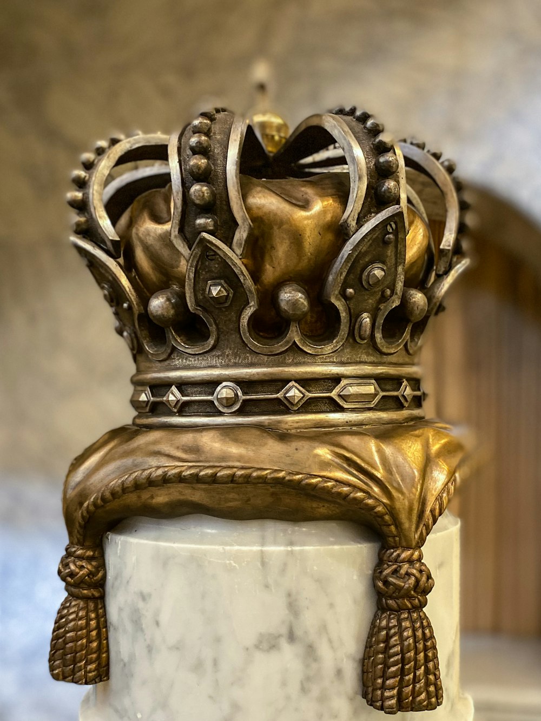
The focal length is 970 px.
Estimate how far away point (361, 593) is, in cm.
82.3
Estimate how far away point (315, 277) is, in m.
0.865
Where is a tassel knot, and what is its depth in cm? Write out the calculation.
Pixel: (402, 637)
Edge pixels: (402, 548), (402, 711)
Size in pixels = 711 − 548 = 163 px
Real size ≈ 13.4 cm
Distance from the camera = focal length × real size ÷ size in pixels = 970 × 13.4 ÷ 163 = 79.7 cm
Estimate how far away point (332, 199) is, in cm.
85.8
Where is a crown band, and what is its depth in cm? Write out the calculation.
Pixel: (281, 401)
Edge pixels: (133, 405), (421, 398)
Size in pixels = √((421 − 133)² + (405 − 398)²) = 288 px
Real size ≈ 25.7 cm
Distance from the camera = focal length × real size ÷ size in pixels = 970 × 25.7 ÷ 288 = 86.6 cm
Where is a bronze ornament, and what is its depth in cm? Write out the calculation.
Pixel: (270, 355)
Edge pixels: (257, 117), (374, 705)
Size in pixels = √((374 − 257)² + (705 − 117)²) = 600 px
Real size ≈ 52.9 cm
Distance from the camera = focal length × real size ÷ size in pixels = 970 × 52.9 ÷ 600 = 85.5 cm
